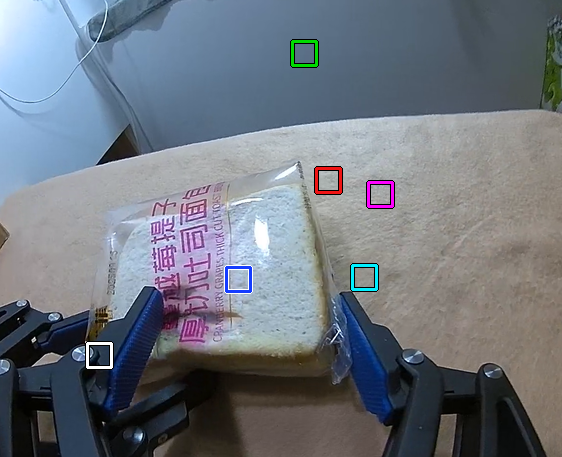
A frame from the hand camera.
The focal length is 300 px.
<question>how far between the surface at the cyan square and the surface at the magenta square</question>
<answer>0.056 meters.</answer>
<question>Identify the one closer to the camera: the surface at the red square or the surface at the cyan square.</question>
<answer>The surface at the cyan square.</answer>
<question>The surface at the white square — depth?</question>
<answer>0.071 meters.</answer>
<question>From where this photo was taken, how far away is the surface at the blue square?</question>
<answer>0.113 meters.</answer>
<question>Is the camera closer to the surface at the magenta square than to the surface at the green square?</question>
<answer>Yes.</answer>
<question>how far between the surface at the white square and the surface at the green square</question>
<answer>0.621 meters.</answer>
